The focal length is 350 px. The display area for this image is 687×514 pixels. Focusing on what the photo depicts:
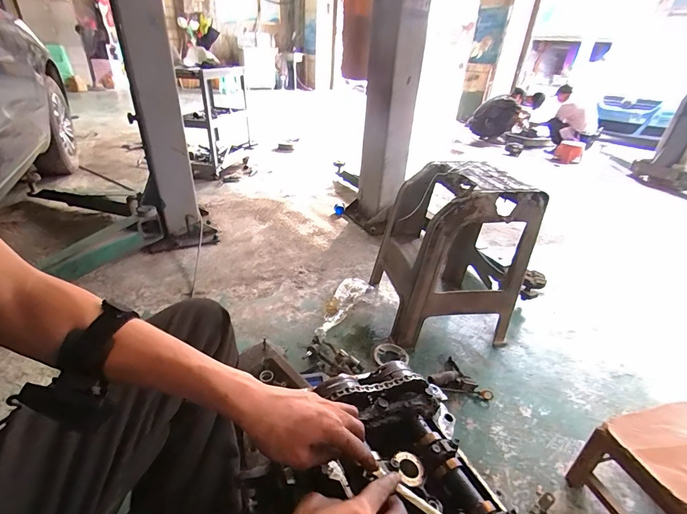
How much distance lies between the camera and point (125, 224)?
1810 millimetres

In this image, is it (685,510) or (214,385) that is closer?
(214,385)

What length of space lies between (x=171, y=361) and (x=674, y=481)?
103.4 cm

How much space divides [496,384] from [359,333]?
0.513m

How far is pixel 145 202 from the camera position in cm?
176.3

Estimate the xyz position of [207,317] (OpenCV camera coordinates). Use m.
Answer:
(-0.211, 0.095, 0.539)

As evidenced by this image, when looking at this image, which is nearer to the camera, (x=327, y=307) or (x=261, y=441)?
(x=261, y=441)

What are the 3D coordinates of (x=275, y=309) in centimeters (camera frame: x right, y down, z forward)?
(-28.9, 22.4, 147.4)

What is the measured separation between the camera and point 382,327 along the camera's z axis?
1451 millimetres

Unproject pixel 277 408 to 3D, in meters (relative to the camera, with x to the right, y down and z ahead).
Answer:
(-0.061, 0.140, 0.319)

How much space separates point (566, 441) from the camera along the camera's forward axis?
1.071 meters

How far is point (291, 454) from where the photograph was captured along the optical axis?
1.013ft

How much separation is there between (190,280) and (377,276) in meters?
0.896

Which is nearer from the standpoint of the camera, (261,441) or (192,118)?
(261,441)

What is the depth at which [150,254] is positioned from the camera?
179.0 centimetres

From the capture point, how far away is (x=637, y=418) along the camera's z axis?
2.918ft

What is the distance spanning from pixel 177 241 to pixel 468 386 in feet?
5.066

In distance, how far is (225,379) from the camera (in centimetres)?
32.0

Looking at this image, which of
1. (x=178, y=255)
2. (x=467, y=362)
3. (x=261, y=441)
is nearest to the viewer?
(x=261, y=441)

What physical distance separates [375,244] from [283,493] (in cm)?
168.2

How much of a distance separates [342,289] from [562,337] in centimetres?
95.3

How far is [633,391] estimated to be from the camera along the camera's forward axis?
4.268 ft

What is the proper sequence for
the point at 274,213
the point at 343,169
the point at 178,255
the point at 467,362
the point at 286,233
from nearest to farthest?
the point at 467,362, the point at 178,255, the point at 286,233, the point at 274,213, the point at 343,169
